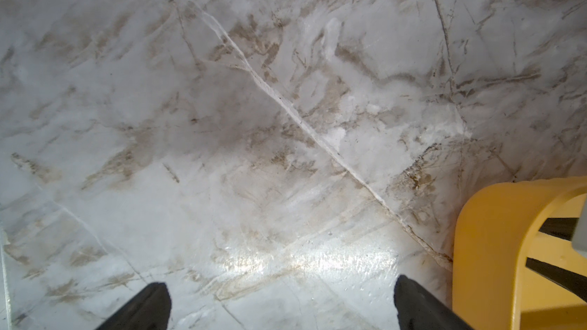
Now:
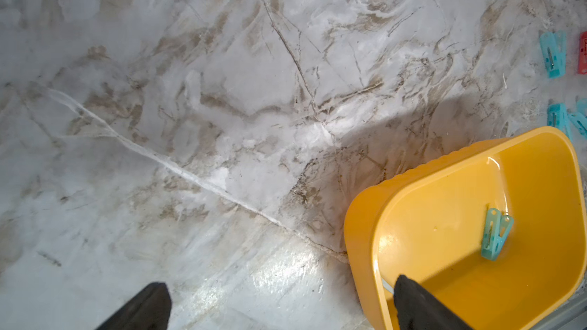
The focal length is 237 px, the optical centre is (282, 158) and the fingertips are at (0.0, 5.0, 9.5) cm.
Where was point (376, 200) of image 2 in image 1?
[526, 198]
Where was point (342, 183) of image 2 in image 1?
[462, 179]
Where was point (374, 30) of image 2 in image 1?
[546, 8]
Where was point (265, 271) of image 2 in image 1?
[357, 248]
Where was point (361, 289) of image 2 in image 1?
[460, 302]
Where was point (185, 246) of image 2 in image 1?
[287, 197]
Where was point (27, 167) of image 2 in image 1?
[171, 83]
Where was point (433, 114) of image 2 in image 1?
out of view
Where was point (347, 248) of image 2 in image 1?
[450, 251]
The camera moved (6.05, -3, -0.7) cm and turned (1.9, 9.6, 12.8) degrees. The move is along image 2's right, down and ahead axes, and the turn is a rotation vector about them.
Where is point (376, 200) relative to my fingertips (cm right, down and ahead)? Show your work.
Same point in image 1: (526, 198)
Lens distortion: small
With the camera's turn undone = (526, 198) rotated by (-1.9, -9.6, -12.8) degrees = (459, 156)
Shift in x = 459 − 376 = 83 px
Pixels from centre = 459 − 282 = 177 px
Depth = (focal length × move right − pixels from centre × move ahead) ÷ shift = (237 × 6.05 − 177 × (-0.7)) ÷ 83 = (1433.85 − (-123.9)) ÷ 83 = 1557.75 ÷ 83 = 18.8 cm
Right of the camera ≈ 7.4 cm
Down from the camera ≈ 3.1 cm
Offset = (right, down, depth) − fingertips = (7.4, 3.1, 18.8) − (0.0, 5.0, 9.5) = (7.4, -1.9, 9.3) cm
Would the fingertips close on that exact spot? no
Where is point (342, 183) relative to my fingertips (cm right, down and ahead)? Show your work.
Same point in image 1: (462, 179)
Lens distortion: small
With the camera's turn undone = (462, 179) rotated by (-1.9, -9.6, -12.8) degrees = (407, 152)
Shift in x = 407 − 342 = 65 px
Pixels from centre = 407 − 282 = 125 px
Depth = (focal length × move right − pixels from centre × move ahead) ÷ shift = (237 × 6.05 − 125 × (-0.7)) ÷ 65 = (1433.85 − (-87.5)) ÷ 65 = 1521.35 ÷ 65 = 23.4 cm
Right of the camera ≈ 5.9 cm
Down from the camera ≈ 2.3 cm
Offset = (right, down, depth) − fingertips = (5.9, 2.3, 23.4) − (0.0, 5.0, 9.5) = (5.9, -2.7, 13.9) cm
Would the fingertips close on that exact spot? no
